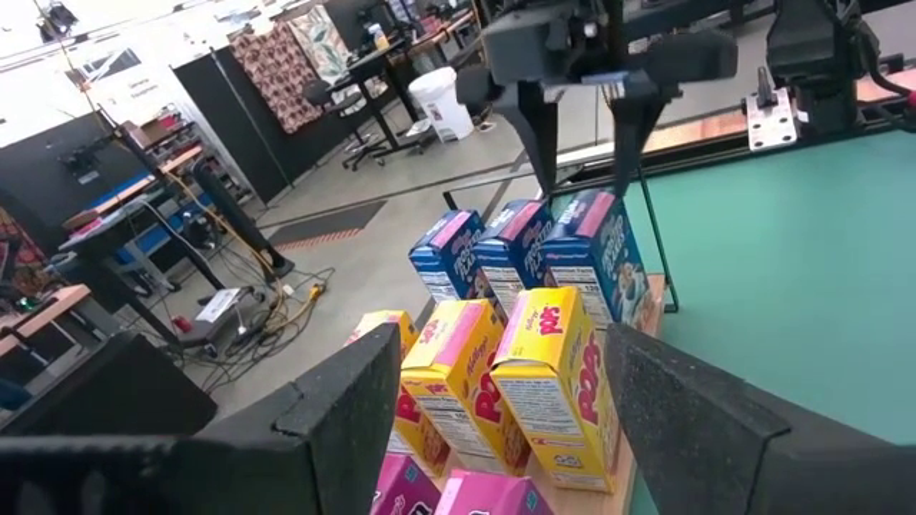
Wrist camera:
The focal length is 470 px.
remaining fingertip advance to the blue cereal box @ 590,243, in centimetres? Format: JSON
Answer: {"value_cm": 21.5}
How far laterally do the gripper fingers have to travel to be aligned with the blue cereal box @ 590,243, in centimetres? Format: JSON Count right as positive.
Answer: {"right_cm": 8.0}
